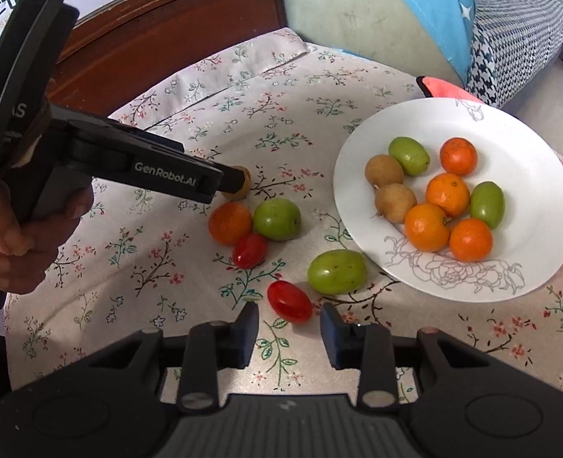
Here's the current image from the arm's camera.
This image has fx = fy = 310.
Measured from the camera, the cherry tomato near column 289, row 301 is 17.5 cm away.
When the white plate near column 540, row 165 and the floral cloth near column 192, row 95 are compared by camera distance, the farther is the floral cloth.
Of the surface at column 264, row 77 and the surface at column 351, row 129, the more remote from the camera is the surface at column 264, row 77.
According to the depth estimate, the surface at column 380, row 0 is 30.7 cm from the camera.
